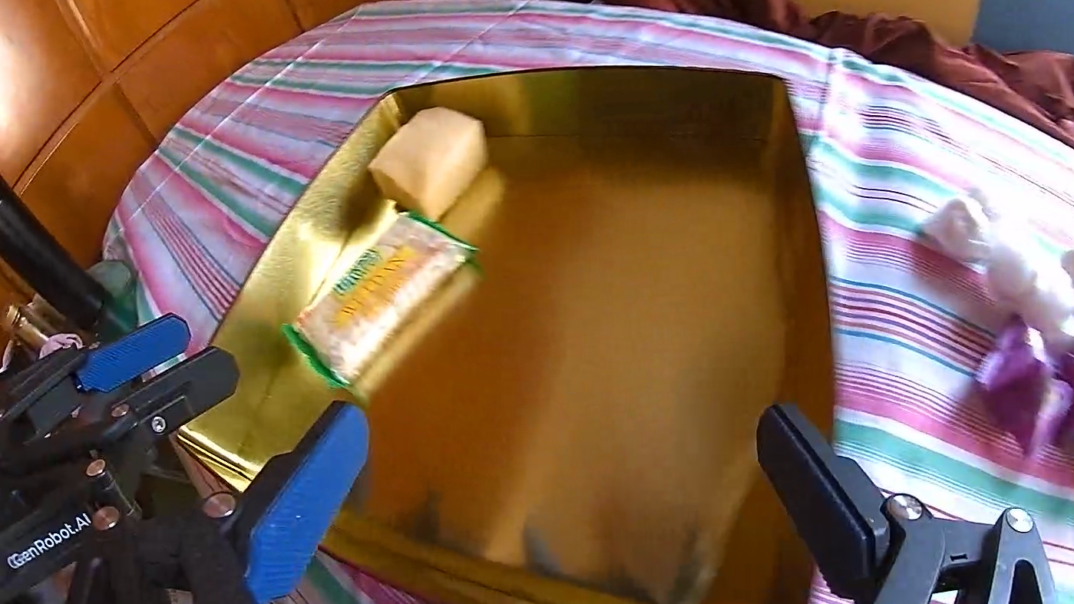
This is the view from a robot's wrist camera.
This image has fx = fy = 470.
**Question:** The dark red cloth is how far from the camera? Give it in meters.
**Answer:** Approx. 0.332 meters

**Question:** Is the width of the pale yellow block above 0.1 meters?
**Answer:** Nope

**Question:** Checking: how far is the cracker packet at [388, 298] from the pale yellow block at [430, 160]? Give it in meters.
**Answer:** Approx. 0.094 meters

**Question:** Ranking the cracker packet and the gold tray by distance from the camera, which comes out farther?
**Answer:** The gold tray

